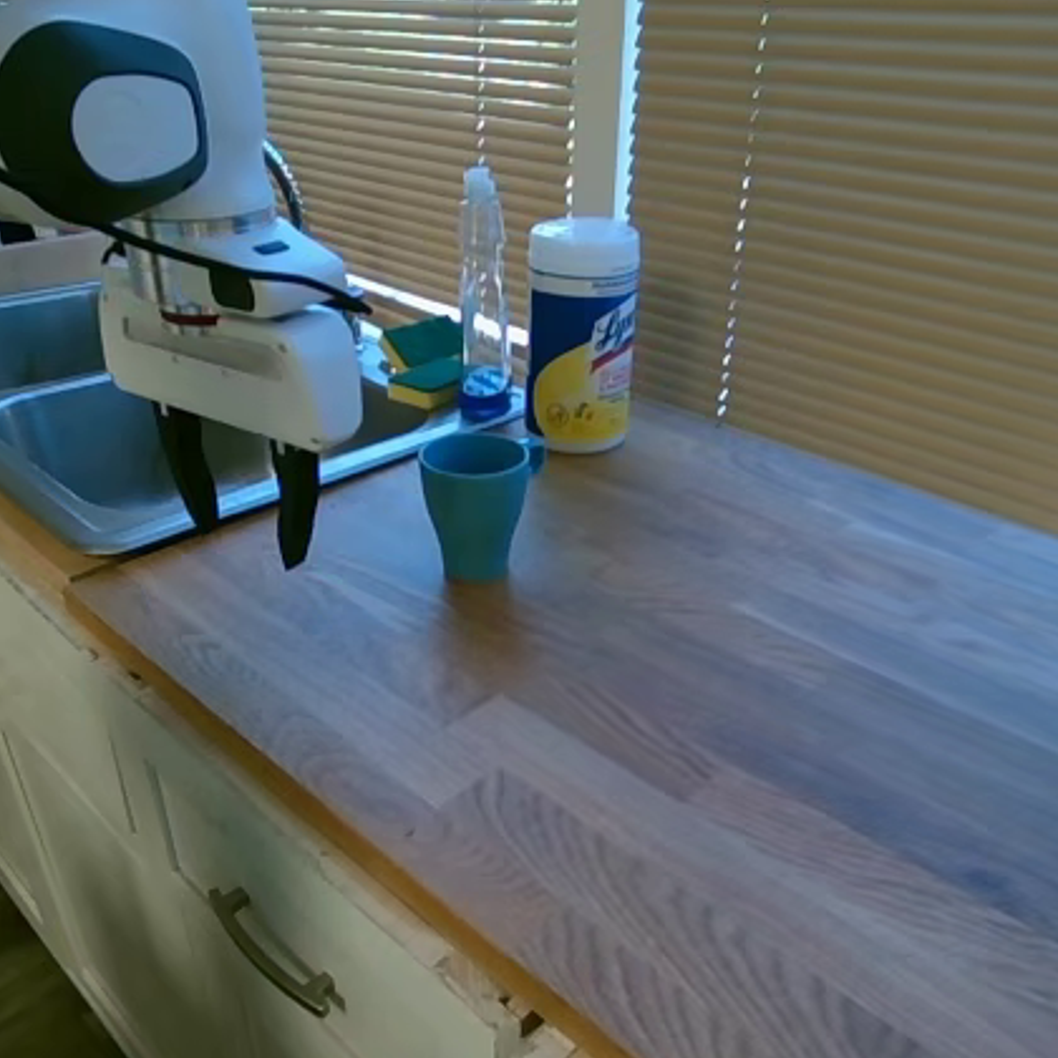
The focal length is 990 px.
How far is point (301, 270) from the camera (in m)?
0.537
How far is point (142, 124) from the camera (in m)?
0.455
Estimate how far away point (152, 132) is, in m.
0.460
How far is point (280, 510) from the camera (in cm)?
62.6
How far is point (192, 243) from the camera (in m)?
0.533
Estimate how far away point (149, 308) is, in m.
0.603
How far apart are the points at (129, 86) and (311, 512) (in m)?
0.267
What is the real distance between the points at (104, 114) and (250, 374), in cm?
16.4
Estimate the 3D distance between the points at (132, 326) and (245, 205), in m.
0.136
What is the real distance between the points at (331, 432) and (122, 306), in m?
0.174
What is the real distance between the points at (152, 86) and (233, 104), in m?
0.066
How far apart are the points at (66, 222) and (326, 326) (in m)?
0.140
